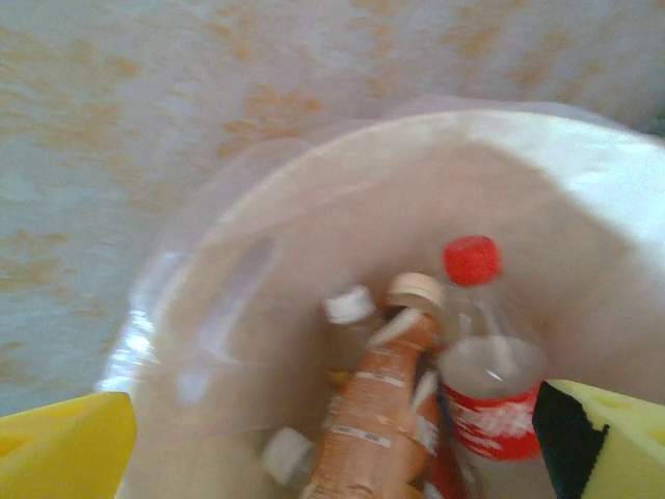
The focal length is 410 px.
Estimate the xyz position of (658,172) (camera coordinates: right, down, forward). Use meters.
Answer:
(0.136, -0.032, 0.167)

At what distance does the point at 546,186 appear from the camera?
0.203m

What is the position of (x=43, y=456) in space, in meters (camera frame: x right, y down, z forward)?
(-0.048, 0.035, 0.068)

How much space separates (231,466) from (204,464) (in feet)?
0.090

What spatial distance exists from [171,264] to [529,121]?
16.3 centimetres

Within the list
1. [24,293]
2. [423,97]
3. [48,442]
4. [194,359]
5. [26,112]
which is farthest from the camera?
[423,97]

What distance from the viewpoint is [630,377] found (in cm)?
22.9

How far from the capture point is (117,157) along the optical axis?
7.04 inches

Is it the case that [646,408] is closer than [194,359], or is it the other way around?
[646,408]

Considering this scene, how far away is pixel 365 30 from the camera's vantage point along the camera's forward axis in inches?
7.70

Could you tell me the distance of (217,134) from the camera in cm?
19.8

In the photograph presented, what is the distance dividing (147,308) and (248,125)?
0.102 meters

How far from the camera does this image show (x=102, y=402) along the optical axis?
85 millimetres

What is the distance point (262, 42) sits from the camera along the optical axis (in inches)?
6.77

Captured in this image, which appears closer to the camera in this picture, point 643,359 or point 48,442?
point 48,442

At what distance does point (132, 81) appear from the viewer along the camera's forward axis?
156 mm

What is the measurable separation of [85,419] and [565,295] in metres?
0.261
